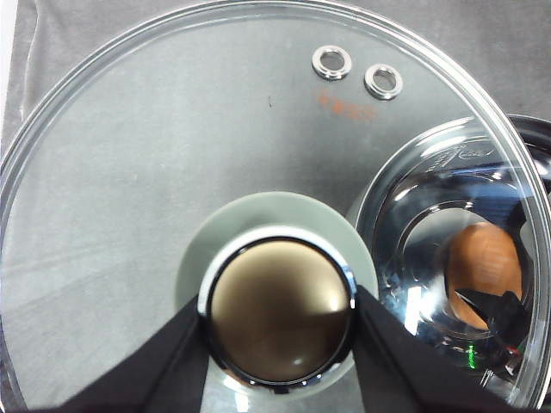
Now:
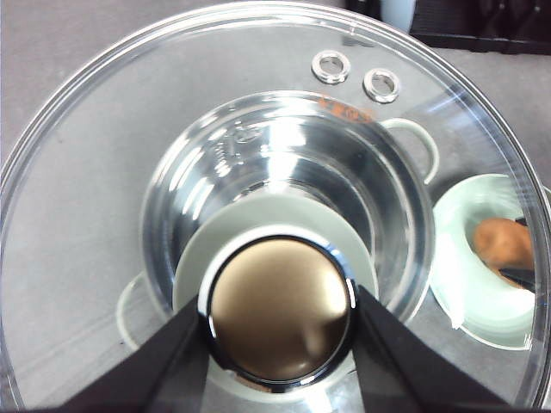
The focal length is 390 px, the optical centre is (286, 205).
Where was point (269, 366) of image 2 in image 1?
moved
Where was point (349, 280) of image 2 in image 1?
moved
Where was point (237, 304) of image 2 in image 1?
moved
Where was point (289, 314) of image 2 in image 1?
moved
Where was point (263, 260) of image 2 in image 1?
moved
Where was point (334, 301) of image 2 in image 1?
moved
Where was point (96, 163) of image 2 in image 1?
[297, 133]
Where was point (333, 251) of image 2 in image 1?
moved
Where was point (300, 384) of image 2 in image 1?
moved
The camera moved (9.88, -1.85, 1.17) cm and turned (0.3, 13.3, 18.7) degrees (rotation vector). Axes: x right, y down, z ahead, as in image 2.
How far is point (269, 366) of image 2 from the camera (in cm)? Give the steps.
Match in image 1: it moved, so can't triangulate
Depth ~ 10.3 cm
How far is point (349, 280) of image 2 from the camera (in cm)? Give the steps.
Match in image 1: it moved, so can't triangulate
Depth ~ 10.6 cm
